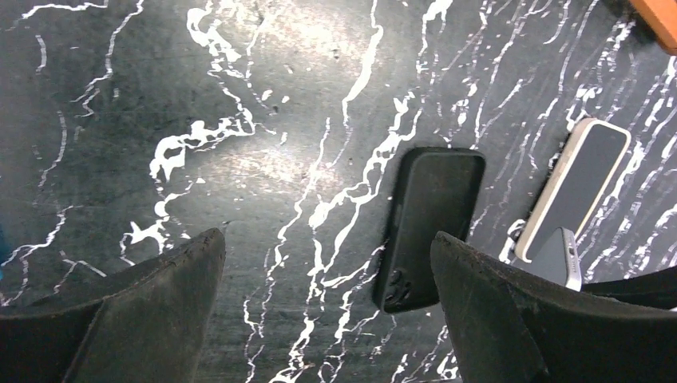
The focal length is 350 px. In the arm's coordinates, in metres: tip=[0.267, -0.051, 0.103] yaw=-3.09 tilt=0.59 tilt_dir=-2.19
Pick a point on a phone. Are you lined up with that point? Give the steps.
Phone: pixel (441, 175)
Where the gripper would land: (275, 170)
Offset right in the picture ≈ 0.132 m
Offset up in the picture ≈ -0.021 m
Picture right, in the arm's axes = (cos(yaw), sin(yaw)) = (cos(-3.09), sin(-3.09)) = (-0.999, -0.052)
Picture up, in the arm's axes = (-sin(yaw), cos(yaw)) = (0.052, -0.999)
Move = offset right * picture right + offset up * picture up = 0.132 * (-0.999, -0.052) + (-0.021) * (0.052, -0.999) = (-0.133, 0.014) m
New position = tip + move = (0.267, -0.051) + (-0.133, 0.014) = (0.134, -0.037) m
Length of the move = sqrt((-0.133)^2 + 0.014^2) = 0.134 m
Lined up (within 0.02 m)? 0.134 >= 0.02, so no
